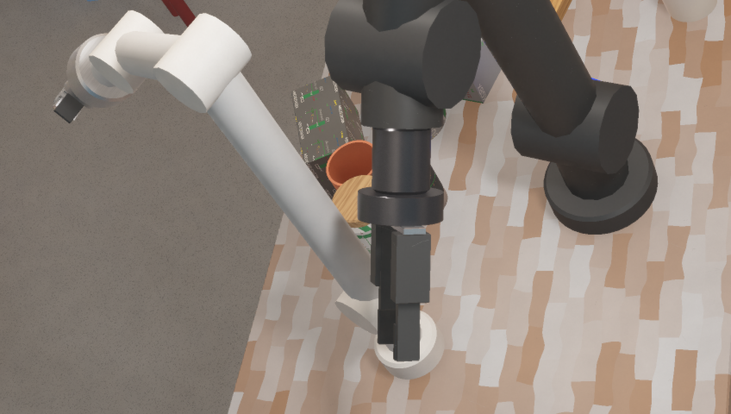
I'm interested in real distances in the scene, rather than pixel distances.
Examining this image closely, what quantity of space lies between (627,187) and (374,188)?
402 mm

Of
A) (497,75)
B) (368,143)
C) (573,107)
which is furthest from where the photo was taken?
(497,75)

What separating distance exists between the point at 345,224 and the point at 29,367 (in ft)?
5.612

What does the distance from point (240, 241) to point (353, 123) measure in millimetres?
1164

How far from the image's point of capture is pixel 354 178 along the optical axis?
1.508 meters

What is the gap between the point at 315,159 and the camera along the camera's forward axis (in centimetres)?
159.4

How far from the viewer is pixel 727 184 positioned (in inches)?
57.06

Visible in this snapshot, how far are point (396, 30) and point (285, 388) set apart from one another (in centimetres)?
55.9

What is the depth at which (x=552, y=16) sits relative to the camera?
1238 millimetres

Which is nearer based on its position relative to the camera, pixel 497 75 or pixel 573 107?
pixel 573 107

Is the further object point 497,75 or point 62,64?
point 62,64

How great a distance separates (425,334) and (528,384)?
0.128 m

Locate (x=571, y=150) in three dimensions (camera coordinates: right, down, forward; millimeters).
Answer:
(216, -59, 1370)

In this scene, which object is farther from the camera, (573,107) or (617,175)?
(617,175)

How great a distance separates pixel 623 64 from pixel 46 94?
2.055 m

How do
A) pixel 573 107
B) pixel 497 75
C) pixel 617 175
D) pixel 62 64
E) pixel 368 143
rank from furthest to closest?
1. pixel 62 64
2. pixel 497 75
3. pixel 368 143
4. pixel 617 175
5. pixel 573 107

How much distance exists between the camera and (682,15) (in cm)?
159.2

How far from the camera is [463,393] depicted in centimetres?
142.7

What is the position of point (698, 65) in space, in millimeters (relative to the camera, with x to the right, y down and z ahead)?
(398, -168, 1557)

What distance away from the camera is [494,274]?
149.9 cm

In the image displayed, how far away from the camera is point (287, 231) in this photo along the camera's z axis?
1.656 metres

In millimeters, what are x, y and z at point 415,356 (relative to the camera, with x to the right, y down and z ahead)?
(45, 135, 1174)

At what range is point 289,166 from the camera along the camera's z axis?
46.76 inches
